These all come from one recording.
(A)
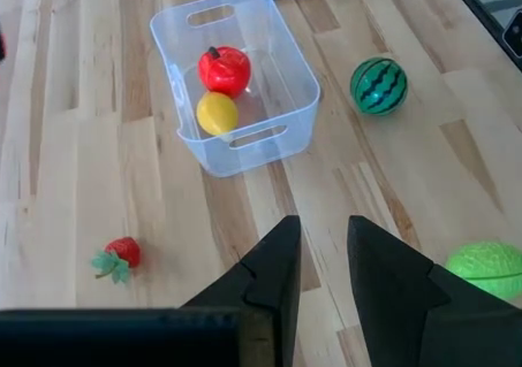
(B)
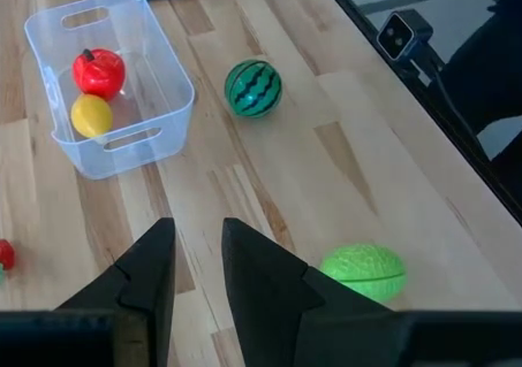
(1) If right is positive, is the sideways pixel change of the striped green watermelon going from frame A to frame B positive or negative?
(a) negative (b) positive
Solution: (a)
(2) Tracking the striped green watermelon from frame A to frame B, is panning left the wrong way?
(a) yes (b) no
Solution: (b)
